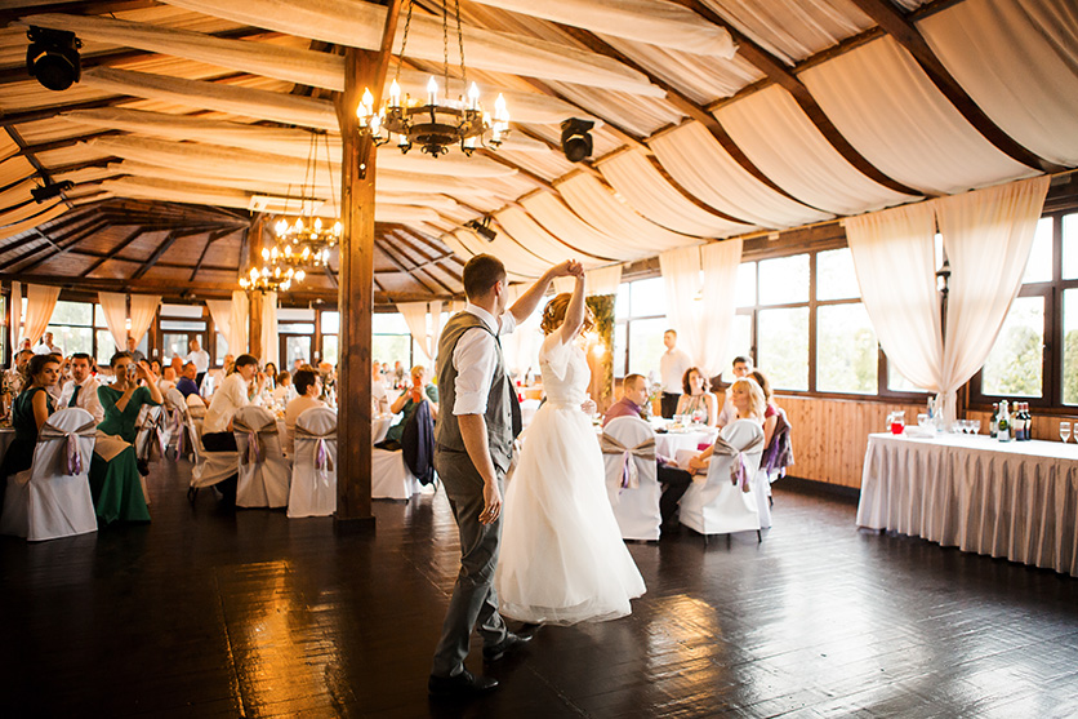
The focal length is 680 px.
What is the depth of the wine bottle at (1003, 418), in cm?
569.1
